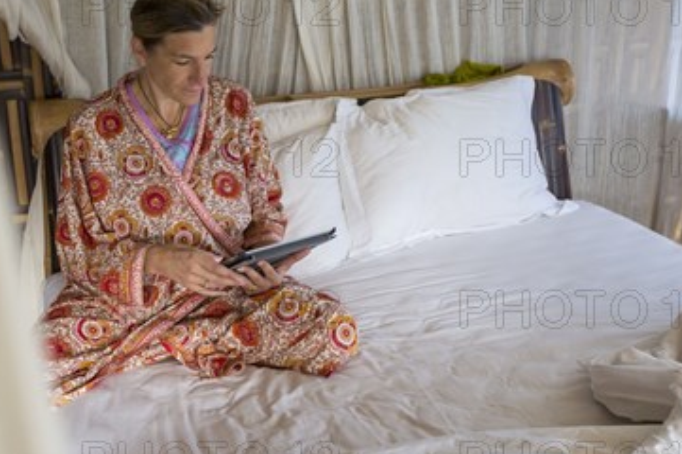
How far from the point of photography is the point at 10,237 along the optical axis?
264 mm

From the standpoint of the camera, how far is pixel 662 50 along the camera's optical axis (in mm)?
3015

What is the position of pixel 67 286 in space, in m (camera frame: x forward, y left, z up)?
(1.93, 0.65, -0.14)

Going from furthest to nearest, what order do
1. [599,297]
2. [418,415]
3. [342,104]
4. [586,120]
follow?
[586,120]
[342,104]
[599,297]
[418,415]

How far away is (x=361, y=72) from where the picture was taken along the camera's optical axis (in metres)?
2.77

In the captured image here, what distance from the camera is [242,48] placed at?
265cm

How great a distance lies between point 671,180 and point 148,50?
6.95 feet

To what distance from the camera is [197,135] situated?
195 cm

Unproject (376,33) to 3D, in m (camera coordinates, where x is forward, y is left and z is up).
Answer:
(2.75, -0.12, 0.64)

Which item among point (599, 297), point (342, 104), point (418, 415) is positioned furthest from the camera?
point (342, 104)

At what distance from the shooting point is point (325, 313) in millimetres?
1851

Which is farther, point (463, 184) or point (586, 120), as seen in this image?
point (586, 120)

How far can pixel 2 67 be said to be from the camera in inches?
96.5

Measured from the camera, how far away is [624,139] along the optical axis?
10.2 ft

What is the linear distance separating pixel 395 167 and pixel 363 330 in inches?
25.1

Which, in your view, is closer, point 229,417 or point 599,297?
point 229,417

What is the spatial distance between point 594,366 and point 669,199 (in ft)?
5.60

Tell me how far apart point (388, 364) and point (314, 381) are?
0.58 ft

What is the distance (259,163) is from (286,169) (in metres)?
0.34

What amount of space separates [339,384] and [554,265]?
863 millimetres

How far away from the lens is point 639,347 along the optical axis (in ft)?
5.84

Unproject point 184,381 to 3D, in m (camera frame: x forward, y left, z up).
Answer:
(1.80, 0.34, -0.34)

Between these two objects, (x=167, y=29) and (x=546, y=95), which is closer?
(x=167, y=29)
